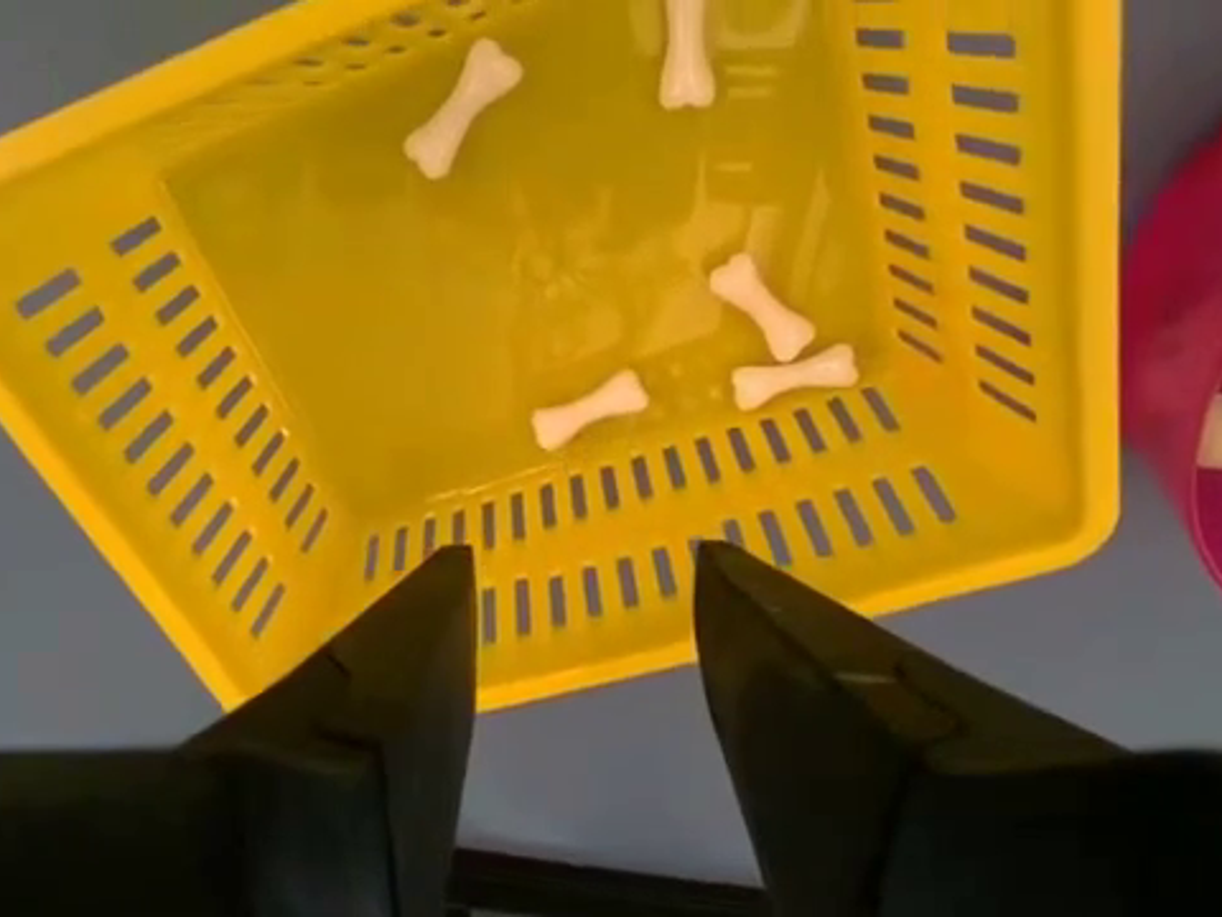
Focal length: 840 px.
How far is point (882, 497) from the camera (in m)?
0.15
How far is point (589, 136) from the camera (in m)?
0.15
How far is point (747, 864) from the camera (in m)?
0.26
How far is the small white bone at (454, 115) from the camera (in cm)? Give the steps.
Real span ≈ 2.4 cm
Edges: (418, 163), (505, 51)
Span in pixels = √((505 - 418)² + (163 - 51)²) = 142 px
Depth = focal length · real span / span in pixels = 840 · 2.4 / 142 = 14.2 cm
